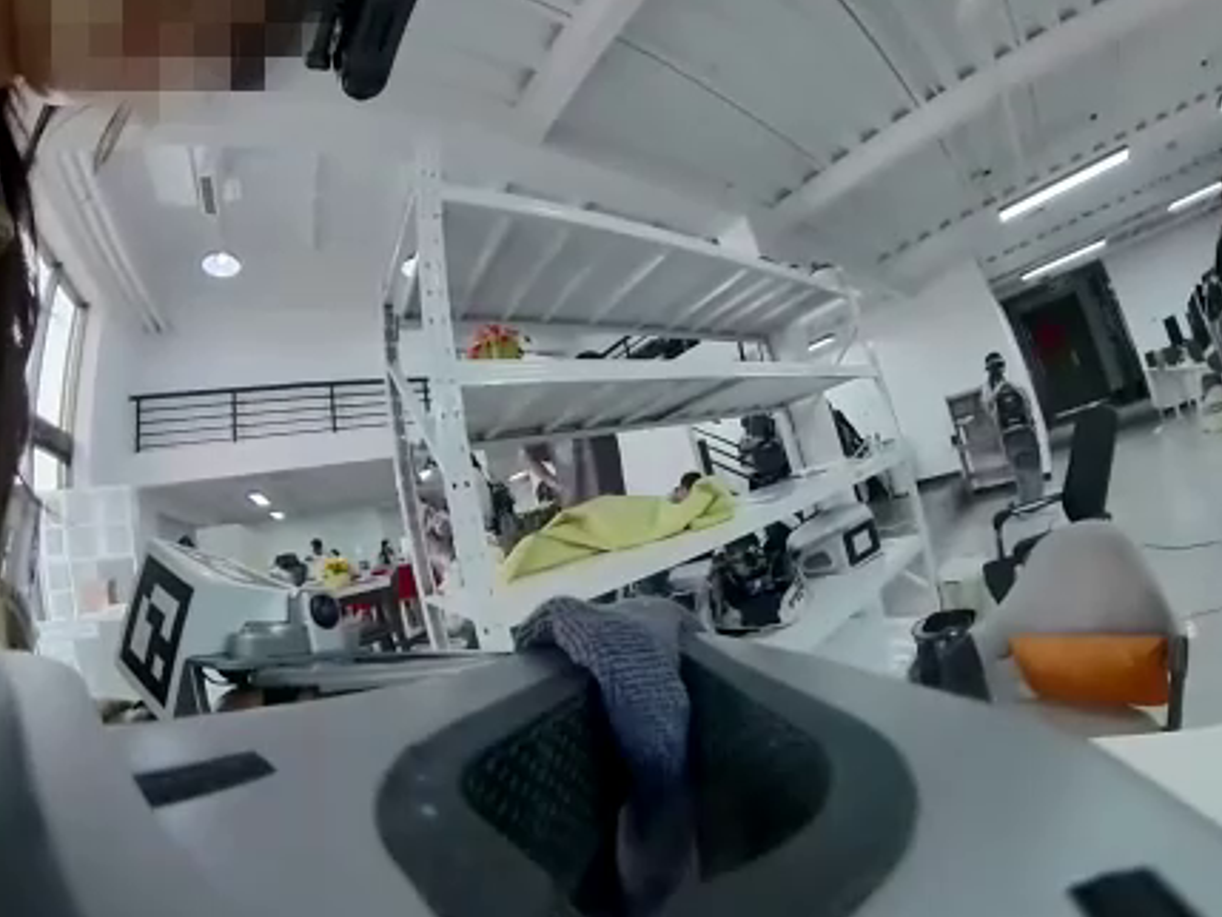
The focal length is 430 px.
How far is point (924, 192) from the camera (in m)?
3.007
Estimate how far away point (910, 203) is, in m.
3.154
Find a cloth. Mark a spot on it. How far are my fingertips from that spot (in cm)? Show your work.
Where the fingertips would meet: at (630, 627), depth: about 10.7 cm
Cloth: at (616, 522), depth: about 105.1 cm
Ahead = object depth - fingertip depth = 105.1 - 10.7 = 94.4 cm
Right of the fingertips: about -9.5 cm
Down from the fingertips: about 18.9 cm
Total distance = sqrt(ahead^2 + right^2 + down^2) = sqrt(94.4^2 + (-9.5)^2 + 18.9^2) = 96.7 cm
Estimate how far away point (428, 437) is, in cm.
79.4
